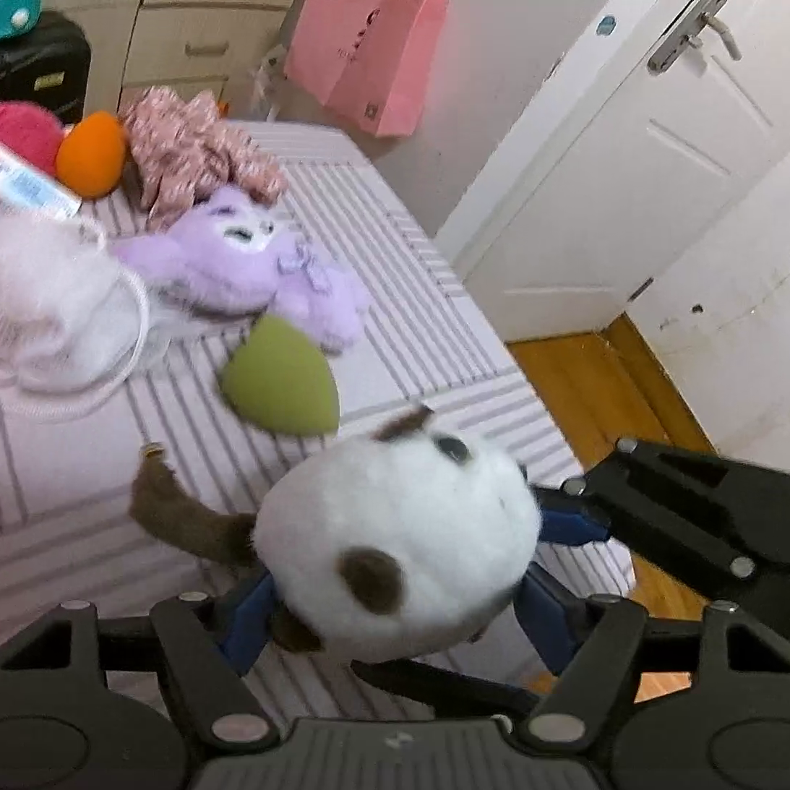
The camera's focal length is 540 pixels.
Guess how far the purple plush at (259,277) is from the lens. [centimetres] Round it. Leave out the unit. 21
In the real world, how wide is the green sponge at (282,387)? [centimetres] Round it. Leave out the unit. 5
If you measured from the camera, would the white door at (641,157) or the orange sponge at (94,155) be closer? orange sponge
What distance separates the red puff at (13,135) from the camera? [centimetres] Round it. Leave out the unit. 18
